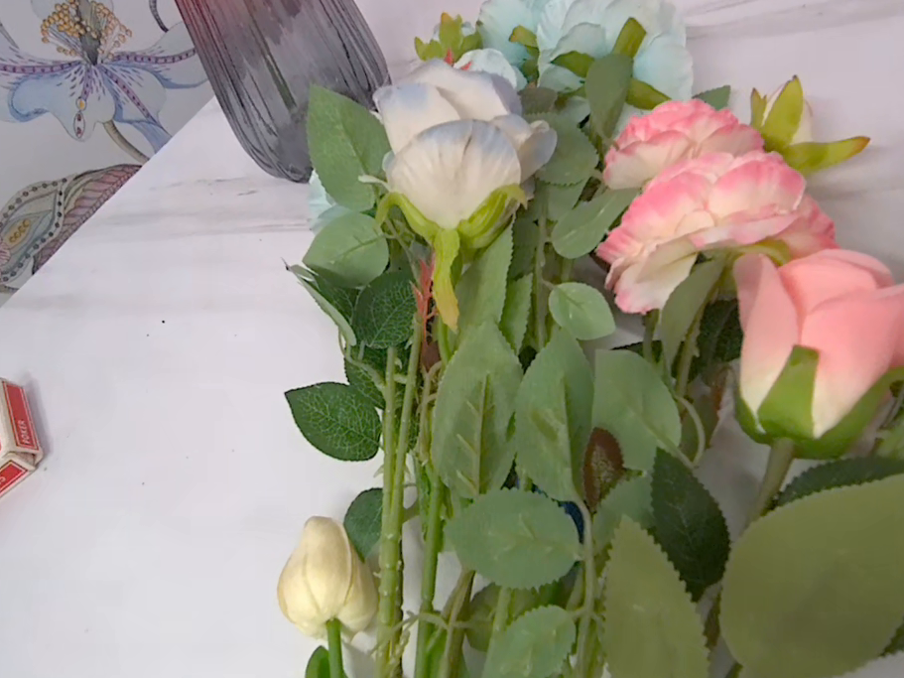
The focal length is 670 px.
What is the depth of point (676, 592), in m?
0.20
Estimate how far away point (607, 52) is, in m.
0.31
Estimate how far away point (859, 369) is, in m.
0.20
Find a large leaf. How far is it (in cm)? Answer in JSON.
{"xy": [818, 583], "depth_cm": 19.2}
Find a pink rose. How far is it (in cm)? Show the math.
Pixel: (679, 132)
Endpoints: (606, 159), (737, 118)
Size in pixels = √((737 − 606)² + (159 − 118)²) = 137 px
Physical size ≈ 5.0 cm
Distance = focal length × physical size ÷ size in pixels = 670 × 5.0 ÷ 137 = 24.5 cm
